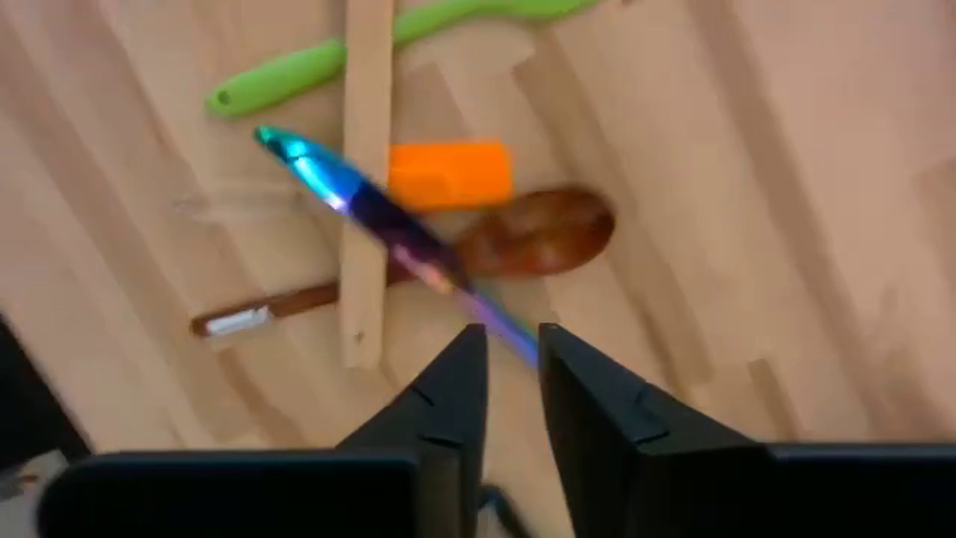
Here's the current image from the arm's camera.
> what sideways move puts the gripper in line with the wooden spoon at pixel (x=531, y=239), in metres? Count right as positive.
0.015
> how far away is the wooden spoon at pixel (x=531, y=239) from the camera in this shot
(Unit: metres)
0.224
